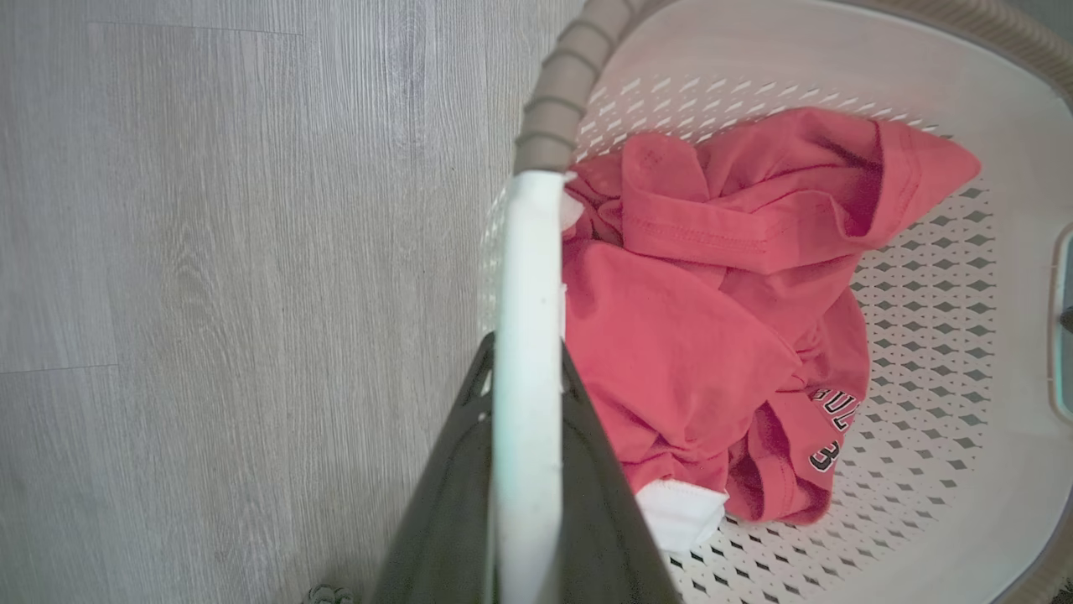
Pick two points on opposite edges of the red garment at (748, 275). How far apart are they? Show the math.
True size ≈ 17.1 cm
Opposite edges: (697, 484), (790, 111)
Apparent size = √((790 - 697)² + (484 - 111)²) = 384 px
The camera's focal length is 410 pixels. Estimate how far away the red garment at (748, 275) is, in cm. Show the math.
Depth = focal length · true size / apparent size = 410 · 17.1 / 384 = 18.3 cm
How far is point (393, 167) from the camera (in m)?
0.427
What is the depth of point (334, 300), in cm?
41.7
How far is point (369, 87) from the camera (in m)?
0.414
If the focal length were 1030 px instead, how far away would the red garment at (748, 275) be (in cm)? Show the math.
Depth = focal length · true size / apparent size = 1030 · 17.1 / 384 = 45.9 cm
